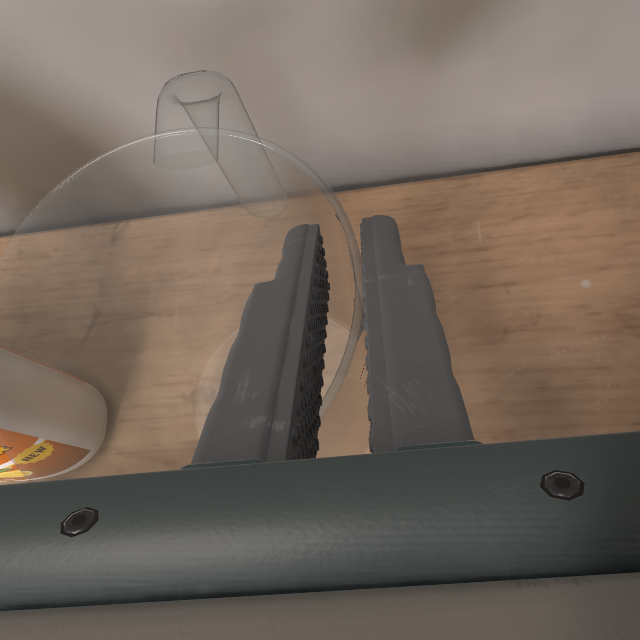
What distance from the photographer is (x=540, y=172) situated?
1.094 ft

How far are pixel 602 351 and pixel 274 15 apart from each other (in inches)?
8.38

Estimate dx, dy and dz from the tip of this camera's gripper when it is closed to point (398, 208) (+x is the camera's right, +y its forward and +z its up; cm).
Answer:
(3.6, 13.7, 4.0)

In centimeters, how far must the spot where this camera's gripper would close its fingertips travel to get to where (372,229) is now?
2.1

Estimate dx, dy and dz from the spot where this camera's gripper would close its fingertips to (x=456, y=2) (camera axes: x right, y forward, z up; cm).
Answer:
(4.5, 3.0, 10.1)

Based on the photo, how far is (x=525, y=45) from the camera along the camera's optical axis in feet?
0.848

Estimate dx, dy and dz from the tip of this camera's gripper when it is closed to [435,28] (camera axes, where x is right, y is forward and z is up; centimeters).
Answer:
(3.9, 4.2, 9.6)

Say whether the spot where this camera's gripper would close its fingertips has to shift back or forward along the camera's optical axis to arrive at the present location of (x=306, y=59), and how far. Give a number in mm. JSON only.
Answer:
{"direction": "forward", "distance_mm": 56}

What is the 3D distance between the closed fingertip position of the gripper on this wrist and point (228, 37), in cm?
11.3

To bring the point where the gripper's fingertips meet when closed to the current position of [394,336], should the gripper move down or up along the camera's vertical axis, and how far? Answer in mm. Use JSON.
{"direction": "down", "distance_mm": 26}

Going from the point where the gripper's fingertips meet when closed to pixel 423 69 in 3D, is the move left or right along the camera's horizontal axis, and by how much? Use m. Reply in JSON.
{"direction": "right", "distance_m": 0.038}

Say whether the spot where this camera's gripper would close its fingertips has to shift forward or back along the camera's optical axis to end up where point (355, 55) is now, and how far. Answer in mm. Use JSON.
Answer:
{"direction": "forward", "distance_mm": 54}

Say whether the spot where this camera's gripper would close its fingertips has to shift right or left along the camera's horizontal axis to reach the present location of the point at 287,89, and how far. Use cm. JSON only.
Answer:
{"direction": "left", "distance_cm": 2.3}

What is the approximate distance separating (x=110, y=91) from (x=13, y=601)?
258 millimetres

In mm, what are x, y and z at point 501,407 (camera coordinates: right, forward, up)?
(88, 296, -43)

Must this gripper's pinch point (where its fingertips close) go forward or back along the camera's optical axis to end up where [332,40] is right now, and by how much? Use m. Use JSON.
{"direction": "forward", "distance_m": 0.046}

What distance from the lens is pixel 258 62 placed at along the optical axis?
0.866ft

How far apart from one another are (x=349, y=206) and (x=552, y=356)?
0.453ft

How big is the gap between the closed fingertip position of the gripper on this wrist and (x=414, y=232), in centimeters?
14.0

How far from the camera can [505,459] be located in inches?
2.95
